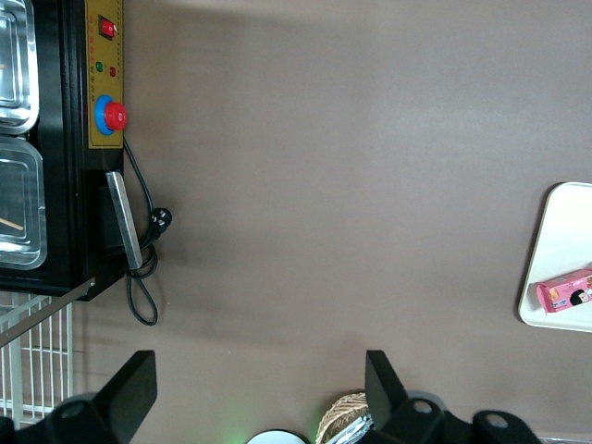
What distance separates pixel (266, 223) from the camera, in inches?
24.4 inches.
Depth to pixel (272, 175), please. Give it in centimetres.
60.1 centimetres.
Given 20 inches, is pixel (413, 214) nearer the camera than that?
No.
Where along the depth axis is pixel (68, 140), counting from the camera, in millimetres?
463 millimetres.
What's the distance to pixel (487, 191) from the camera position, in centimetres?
59.1 centimetres.
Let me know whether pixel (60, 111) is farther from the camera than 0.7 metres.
No.
